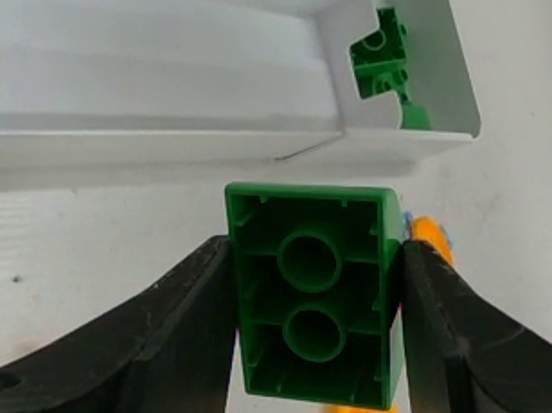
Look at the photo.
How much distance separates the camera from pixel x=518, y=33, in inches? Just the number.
23.4
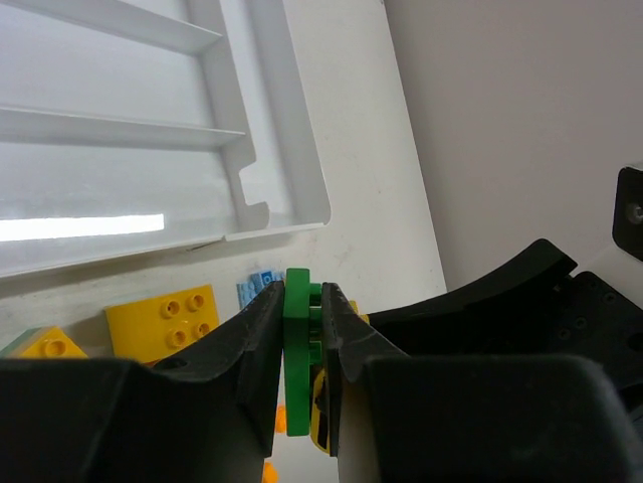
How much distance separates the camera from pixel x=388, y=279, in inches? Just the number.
20.8
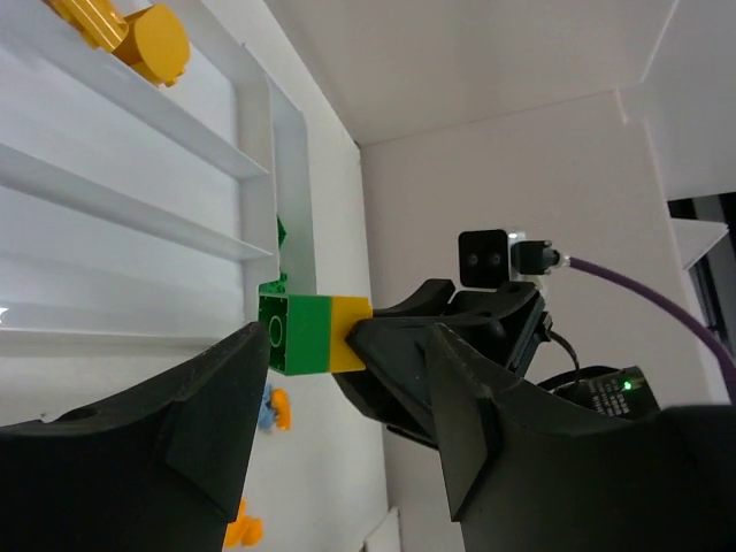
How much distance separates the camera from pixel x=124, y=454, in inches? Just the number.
2.4
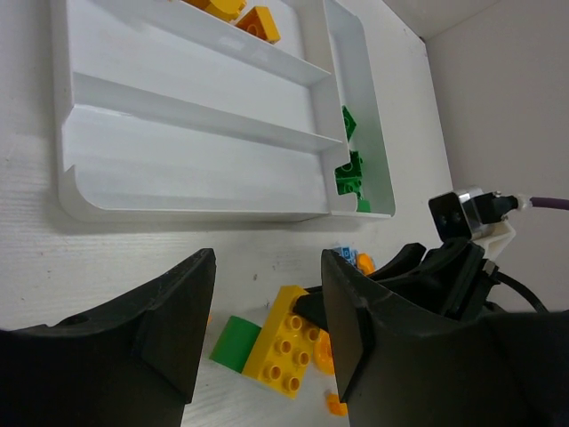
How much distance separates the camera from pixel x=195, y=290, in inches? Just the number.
4.5
